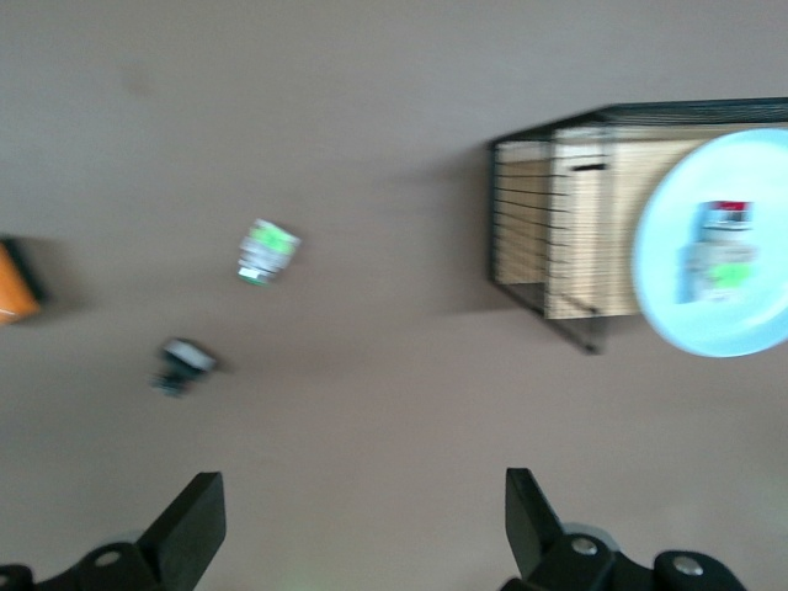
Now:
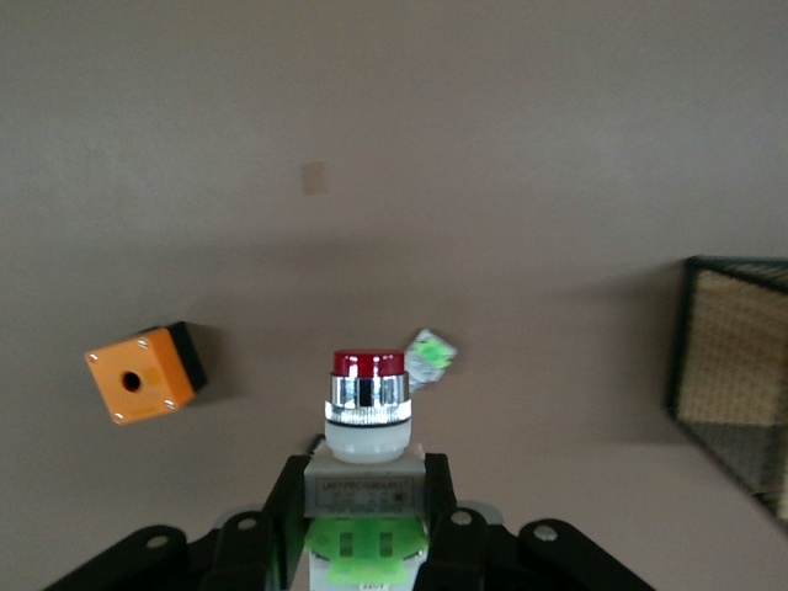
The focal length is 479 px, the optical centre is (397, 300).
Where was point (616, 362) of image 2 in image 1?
[443, 238]
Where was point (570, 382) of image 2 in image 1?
[406, 260]
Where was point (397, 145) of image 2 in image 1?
[218, 40]
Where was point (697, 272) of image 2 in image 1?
[499, 145]
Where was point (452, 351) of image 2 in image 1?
[295, 240]
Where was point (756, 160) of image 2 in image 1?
[535, 47]
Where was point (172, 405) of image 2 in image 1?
[13, 315]
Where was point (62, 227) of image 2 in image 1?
out of view
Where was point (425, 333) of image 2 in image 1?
[267, 223]
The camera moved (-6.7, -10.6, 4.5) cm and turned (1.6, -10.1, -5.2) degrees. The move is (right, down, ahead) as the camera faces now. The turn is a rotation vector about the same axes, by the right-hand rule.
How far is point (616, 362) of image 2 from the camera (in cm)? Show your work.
Match in image 1: (443, 238)
Lens distortion: small
Without the rotation = (443, 238) rotated by (-1.6, 10.1, 5.2) degrees = (535, 258)
Parallax in y = 258 - 362 = -104 px
Pixels from centre = 258 - 300 = -42 px
Depth = (focal length * move down - pixels from centre * move ahead) / parallax = (479 * (-10.6) - (-42) * 4.5) / (-104) = (-5077.4 - (-189)) / (-104) = -4888.4 / (-104) = 47.0 cm
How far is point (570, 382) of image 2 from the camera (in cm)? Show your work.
Match in image 1: (406, 260)
Lens distortion: small
Without the rotation = (406, 260) rotated by (-1.6, 10.1, 5.2) degrees = (495, 278)
Parallax in y = 278 - 382 = -104 px
Pixels from centre = 278 - 300 = -22 px
Depth = (focal length * move down - pixels from centre * move ahead) / parallax = (479 * (-10.6) - (-22) * 4.5) / (-104) = (-5077.4 - (-99)) / (-104) = -4978.4 / (-104) = 47.9 cm
